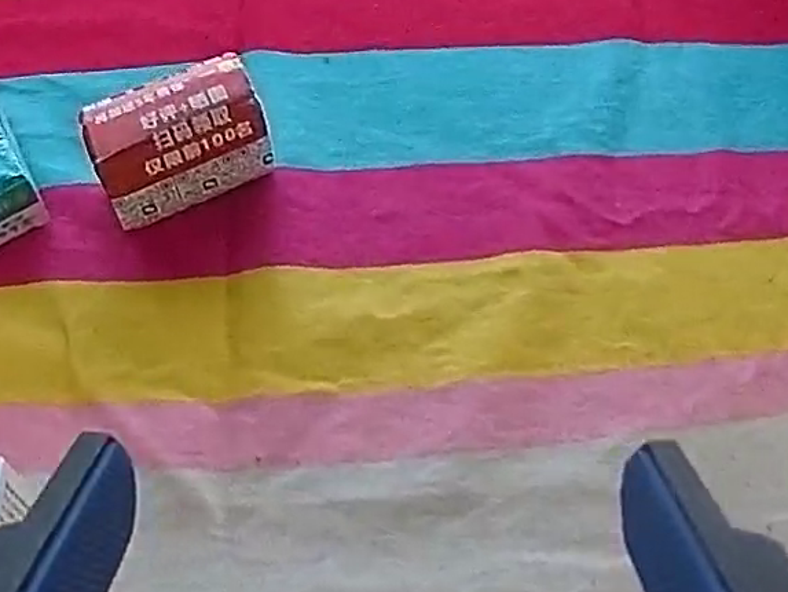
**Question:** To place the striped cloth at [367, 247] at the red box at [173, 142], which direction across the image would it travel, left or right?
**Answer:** Left

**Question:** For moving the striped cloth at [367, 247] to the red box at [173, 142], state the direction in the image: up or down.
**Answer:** Up

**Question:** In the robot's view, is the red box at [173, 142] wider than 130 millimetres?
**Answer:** No

